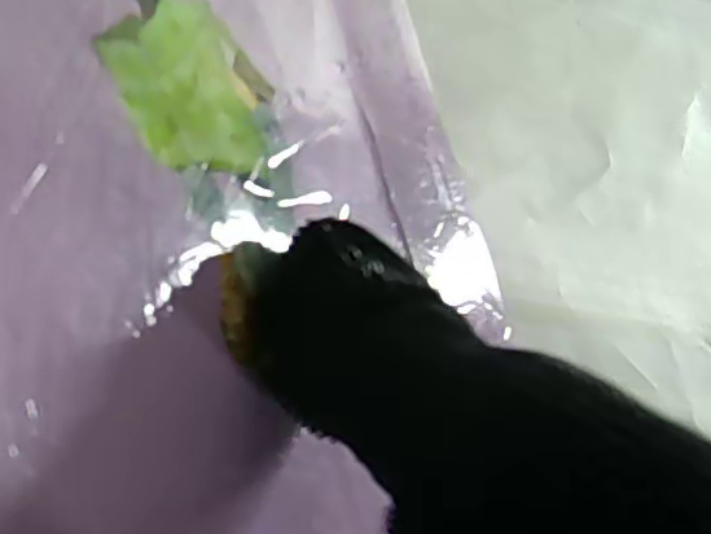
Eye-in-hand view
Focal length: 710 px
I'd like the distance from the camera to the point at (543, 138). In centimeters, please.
Roughly 67.9 centimeters.
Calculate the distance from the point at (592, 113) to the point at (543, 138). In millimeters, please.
Close to 62 millimeters.
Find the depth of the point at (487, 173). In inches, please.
That's 25.4 inches.
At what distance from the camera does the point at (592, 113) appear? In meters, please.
It's roughly 0.712 meters from the lens.
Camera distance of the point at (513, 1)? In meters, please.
Depth: 0.706 meters.
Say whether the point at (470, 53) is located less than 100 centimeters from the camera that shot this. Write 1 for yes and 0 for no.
1
